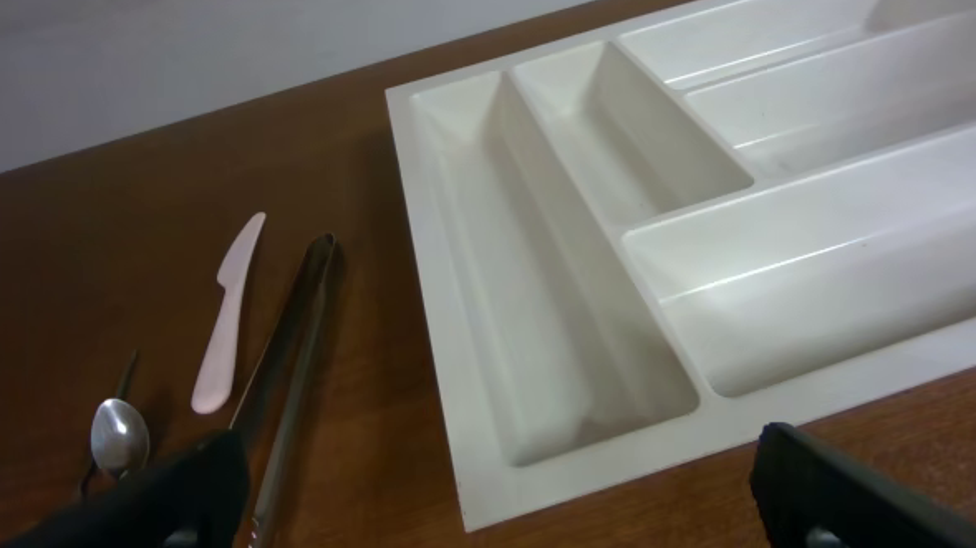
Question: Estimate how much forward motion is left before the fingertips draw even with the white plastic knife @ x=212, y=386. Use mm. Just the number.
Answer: 162

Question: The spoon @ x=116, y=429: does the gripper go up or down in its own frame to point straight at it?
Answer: down

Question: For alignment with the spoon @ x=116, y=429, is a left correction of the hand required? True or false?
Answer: True.

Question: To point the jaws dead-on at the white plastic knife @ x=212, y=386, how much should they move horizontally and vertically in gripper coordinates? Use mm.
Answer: left: 159, down: 117

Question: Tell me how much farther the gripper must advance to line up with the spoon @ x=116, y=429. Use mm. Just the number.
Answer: 127

